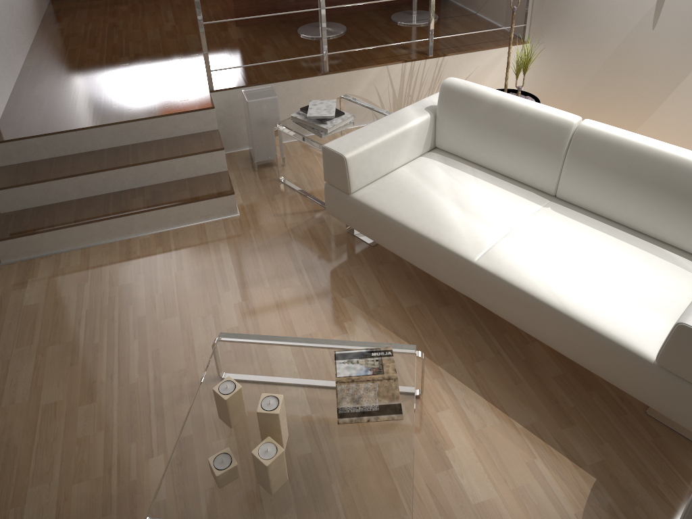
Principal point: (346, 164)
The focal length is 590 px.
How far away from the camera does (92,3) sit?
5.66 meters

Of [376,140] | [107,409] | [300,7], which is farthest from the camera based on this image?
[300,7]

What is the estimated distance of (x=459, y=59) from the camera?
4.17 metres

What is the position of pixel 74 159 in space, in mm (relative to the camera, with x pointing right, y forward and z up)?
(-1514, 3302, 28)

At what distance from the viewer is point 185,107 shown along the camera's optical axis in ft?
11.5

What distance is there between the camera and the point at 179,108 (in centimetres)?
349

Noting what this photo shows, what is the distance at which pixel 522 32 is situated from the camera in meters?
4.34

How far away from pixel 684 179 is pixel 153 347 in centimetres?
222

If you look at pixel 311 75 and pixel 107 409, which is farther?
pixel 311 75

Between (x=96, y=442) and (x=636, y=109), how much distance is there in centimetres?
316

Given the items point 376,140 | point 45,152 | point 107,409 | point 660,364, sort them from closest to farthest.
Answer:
point 660,364 → point 107,409 → point 376,140 → point 45,152

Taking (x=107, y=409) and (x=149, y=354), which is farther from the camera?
(x=149, y=354)

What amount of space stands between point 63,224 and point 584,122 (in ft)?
8.39

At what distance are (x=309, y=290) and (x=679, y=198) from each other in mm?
1592

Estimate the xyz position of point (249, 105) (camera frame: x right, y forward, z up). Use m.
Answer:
(-0.57, 3.49, 0.35)

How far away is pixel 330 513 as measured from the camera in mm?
1616

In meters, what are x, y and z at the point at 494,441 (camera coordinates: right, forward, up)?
(0.52, 2.06, -0.96)

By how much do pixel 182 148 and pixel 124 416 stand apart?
156 centimetres

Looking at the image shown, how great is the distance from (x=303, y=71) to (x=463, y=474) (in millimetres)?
2654

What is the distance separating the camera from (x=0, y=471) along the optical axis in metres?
2.03

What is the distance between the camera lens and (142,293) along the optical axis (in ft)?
9.11

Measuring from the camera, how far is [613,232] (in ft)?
7.88

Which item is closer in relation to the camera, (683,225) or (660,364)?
(660,364)
